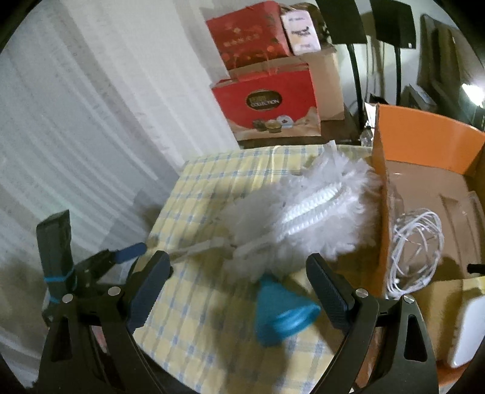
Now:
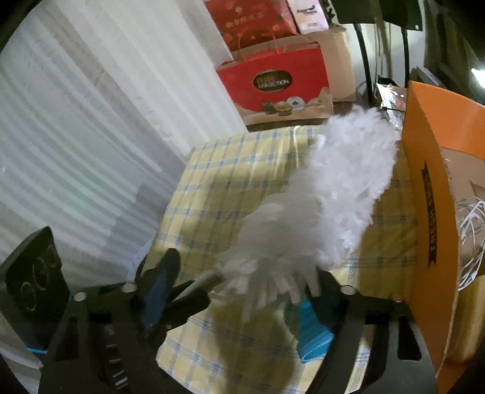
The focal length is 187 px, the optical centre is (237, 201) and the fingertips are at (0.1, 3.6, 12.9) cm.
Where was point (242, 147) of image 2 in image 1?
[228, 163]
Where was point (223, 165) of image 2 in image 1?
[210, 178]
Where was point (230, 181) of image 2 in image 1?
[215, 192]
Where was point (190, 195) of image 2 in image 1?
[181, 202]
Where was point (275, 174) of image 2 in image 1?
[252, 188]
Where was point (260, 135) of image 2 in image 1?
[244, 153]
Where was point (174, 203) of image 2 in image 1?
[167, 209]
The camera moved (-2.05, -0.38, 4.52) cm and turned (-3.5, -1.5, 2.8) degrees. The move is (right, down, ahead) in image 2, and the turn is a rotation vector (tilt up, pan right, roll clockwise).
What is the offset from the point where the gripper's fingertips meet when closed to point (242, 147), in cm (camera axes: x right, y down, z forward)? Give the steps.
Match in image 1: (228, 163)
Lens distortion: too large to triangulate
Estimated depth ≈ 29.8 cm
Right of the camera ≈ 0.8 cm
Down from the camera ≈ -8.8 cm
Offset = (right, down, depth) - fingertips = (0.8, -8.8, 29.8) - (0.1, 3.6, 12.9) = (0.7, -12.4, 16.9) cm
Between the fingers? no
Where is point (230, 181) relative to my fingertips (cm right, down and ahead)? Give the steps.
Match in image 1: (215, 192)
Lens distortion: small
With the camera's turn undone = (215, 192) rotated by (3.5, 1.5, -2.8) degrees = (219, 182)
Shift in x = 219 - 230 = -11 px
Pixels from centre = 219 - 237 = -18 px
Depth = (focal length · move right - pixels from centre · move ahead) / shift = (187 · (-2.05) - (-18) · 4.52) / (-11) = (-383.35 - (-81.36)) / (-11) = -301.99 / (-11) = 27.5 cm
Right of the camera = (x - centre x) · depth / focal length = (230 - 237) · 27.5 / 187 = -1.0 cm
Down from the camera = (y - centre y) · depth / focal length = (181 - 201) · 27.5 / 187 = -2.9 cm
Offset = (right, down, depth) - fingertips = (-1.0, -2.9, 27.5) - (0.1, 3.6, 12.9) = (-1.1, -6.5, 14.6) cm
Between the fingers? no
